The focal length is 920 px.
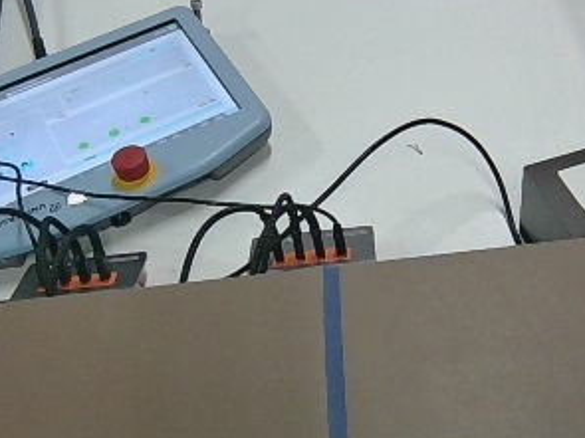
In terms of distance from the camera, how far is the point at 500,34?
0.856 meters

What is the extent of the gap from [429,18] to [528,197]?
305 mm

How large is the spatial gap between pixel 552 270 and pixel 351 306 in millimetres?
118

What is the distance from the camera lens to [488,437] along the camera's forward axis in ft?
1.511

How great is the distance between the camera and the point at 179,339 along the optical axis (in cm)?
53.1

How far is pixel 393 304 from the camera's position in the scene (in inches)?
20.71

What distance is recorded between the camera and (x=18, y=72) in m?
0.862

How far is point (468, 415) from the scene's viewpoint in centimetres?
47.0

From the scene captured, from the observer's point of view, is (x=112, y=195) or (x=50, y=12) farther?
(x=50, y=12)

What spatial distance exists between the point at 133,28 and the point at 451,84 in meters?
0.305

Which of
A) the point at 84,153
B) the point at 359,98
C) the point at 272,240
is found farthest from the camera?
the point at 359,98

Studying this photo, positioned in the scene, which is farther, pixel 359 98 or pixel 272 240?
pixel 359 98

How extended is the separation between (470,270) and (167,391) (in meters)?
0.188

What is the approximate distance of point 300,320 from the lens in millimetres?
528

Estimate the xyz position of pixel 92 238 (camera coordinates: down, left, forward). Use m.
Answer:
(0.014, 0.141, 0.652)

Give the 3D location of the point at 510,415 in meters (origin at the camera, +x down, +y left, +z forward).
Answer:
(0.101, -0.112, 0.467)

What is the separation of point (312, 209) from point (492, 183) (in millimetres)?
173

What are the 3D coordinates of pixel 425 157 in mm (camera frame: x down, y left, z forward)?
(-51, -110, 757)

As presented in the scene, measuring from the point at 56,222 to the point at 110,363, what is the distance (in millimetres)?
148

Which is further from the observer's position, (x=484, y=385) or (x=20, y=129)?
(x=20, y=129)

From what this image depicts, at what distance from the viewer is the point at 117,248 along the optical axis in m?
0.730

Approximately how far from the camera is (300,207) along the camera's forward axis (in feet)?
2.069

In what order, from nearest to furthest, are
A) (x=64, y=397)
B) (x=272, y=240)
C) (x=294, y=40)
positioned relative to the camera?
(x=64, y=397) → (x=272, y=240) → (x=294, y=40)
